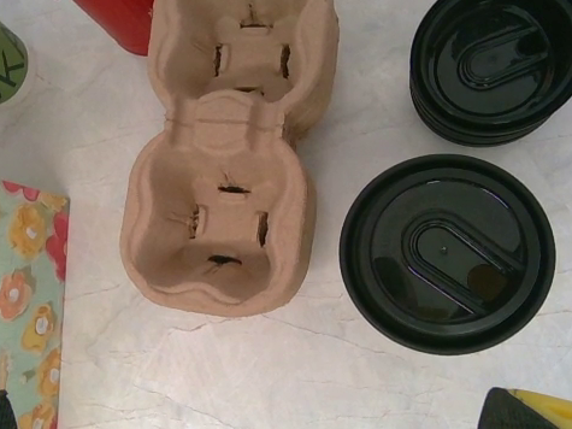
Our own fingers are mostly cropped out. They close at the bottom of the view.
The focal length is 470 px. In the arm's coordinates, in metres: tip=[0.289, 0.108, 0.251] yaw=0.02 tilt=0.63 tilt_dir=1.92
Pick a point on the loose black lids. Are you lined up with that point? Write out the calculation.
Loose black lids: at (500, 53)
Where the gripper would land if lowered vertically: (326, 332)
Gap right in the picture ≈ 0.108 m
Gap up in the picture ≈ 0.163 m
Picture right, in the arm's axes = (cos(yaw), sin(yaw)) = (cos(0.02), sin(0.02)) = (1.000, 0.020)
Picture up, in the arm's axes = (-sin(yaw), cos(yaw)) = (-0.020, 1.000)
Move = gap right · picture right + gap up · picture up = 0.108 · (1.000, 0.020) + 0.163 · (-0.020, 1.000) = (0.105, 0.165) m
New position = tip + move = (0.289, 0.108) + (0.105, 0.165) = (0.394, 0.273) m
Length of the move = √(0.105² + 0.165²) = 0.196 m
Lined up (within 0.02 m)? 0.196 ≥ 0.02, so no
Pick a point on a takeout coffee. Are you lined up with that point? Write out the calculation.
Takeout coffee: at (446, 252)
Where the gripper would land if lowered vertically: (326, 332)
Gap right in the picture ≈ 0.060 m
Gap up in the picture ≈ 0.042 m
Picture right, in the arm's axes = (cos(yaw), sin(yaw)) = (cos(0.02), sin(0.02)) = (1.000, 0.020)
Picture up, in the arm's axes = (-sin(yaw), cos(yaw)) = (-0.020, 1.000)
Move = gap right · picture right + gap up · picture up = 0.060 · (1.000, 0.020) + 0.042 · (-0.020, 1.000) = (0.059, 0.043) m
New position = tip + move = (0.289, 0.108) + (0.059, 0.043) = (0.348, 0.151) m
Length of the move = √(0.059² + 0.043²) = 0.073 m
Lined up (within 0.02 m)? 0.073 ≥ 0.02, so no
